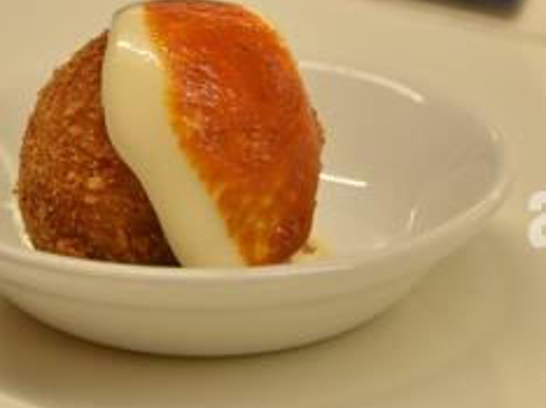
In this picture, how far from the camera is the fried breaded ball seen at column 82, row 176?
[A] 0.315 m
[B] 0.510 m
B
